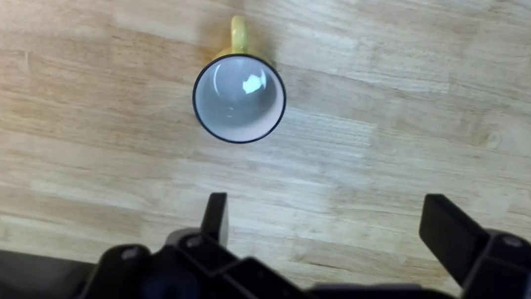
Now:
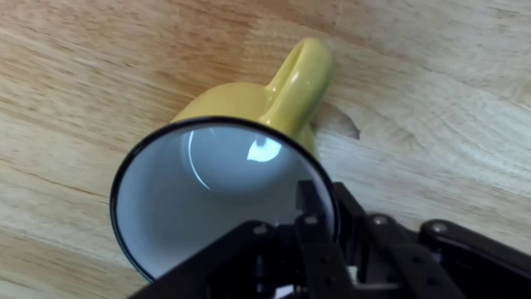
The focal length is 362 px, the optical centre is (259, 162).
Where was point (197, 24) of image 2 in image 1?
[123, 85]
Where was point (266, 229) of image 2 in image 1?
on the gripper
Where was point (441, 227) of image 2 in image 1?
on the gripper
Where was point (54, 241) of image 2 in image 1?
[71, 196]
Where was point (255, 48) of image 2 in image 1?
[151, 92]
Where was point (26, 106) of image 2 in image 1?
[48, 130]
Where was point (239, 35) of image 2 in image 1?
[142, 88]
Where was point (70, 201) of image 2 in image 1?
[76, 174]
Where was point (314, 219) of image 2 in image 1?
on the gripper
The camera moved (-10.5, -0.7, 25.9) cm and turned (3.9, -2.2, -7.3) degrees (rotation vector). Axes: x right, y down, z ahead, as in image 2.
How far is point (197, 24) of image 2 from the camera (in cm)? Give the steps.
Match in image 1: (123, 85)
Lens distortion: small
With the camera's turn undone = (123, 85) rotated by (-3.9, 2.2, 7.3) degrees = (149, 96)
Parallax in y = 96 - 24 = 72 px
Pixels from centre = 96 - 162 = -66 px
Depth = (focal length * move down - pixels from centre * move ahead) / parallax = (362 * (-0.7) - (-66) * 25.9) / 72 = (-253.4 - (-1709.4)) / 72 = 1456 / 72 = 20.2 cm
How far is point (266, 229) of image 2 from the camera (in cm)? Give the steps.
Match in image 1: it moves with the camera, so can't triangulate
Estimated depth ~ 12.0 cm
